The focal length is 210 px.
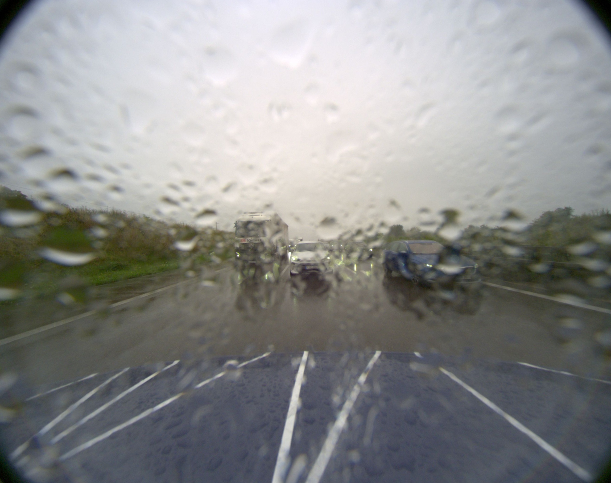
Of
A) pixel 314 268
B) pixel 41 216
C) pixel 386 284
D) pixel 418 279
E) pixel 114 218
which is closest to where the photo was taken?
pixel 418 279

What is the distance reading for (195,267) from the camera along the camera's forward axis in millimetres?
16927

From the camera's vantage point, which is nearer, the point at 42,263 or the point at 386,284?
the point at 386,284

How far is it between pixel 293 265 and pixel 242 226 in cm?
742

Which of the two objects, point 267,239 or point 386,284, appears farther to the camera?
point 267,239

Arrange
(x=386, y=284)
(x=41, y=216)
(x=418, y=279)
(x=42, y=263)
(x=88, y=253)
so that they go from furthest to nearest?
(x=41, y=216) → (x=88, y=253) → (x=42, y=263) → (x=386, y=284) → (x=418, y=279)

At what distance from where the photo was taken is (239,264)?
46.6 feet

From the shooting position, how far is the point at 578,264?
6.72 meters

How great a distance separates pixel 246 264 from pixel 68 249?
9.30m

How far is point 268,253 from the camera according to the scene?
14.5m

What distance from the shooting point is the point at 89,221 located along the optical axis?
15181 mm

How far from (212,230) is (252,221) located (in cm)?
2649

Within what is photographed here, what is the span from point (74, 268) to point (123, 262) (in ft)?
9.53

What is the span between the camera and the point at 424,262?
681 centimetres

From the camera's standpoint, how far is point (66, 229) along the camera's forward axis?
1420 cm

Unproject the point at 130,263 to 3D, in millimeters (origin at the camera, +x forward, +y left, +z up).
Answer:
(14937, 12262, -1356)

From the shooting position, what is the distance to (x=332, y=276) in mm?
9921

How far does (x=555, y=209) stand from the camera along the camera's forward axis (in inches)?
2384

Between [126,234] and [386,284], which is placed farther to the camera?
[126,234]

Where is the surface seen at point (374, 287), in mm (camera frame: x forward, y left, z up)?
(7588, -2404, -1530)

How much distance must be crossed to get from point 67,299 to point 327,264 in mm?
9701

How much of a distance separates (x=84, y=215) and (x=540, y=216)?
110846 millimetres

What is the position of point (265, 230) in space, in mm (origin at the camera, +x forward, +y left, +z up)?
(15607, 3029, 946)
